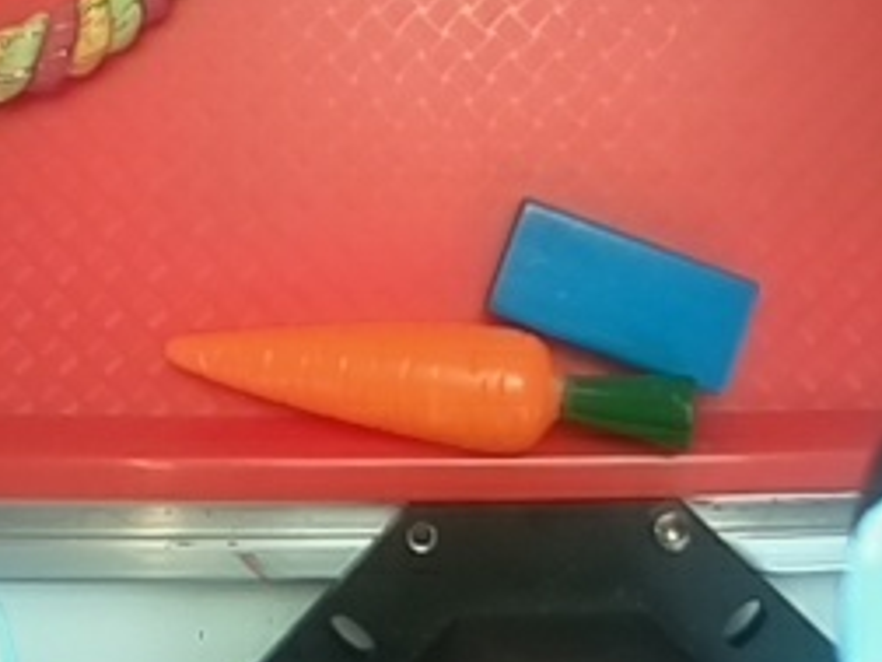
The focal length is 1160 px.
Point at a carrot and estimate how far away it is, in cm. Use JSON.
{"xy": [393, 383], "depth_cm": 27.2}
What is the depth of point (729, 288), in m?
0.281
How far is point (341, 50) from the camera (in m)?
0.295
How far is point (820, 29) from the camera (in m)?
0.300
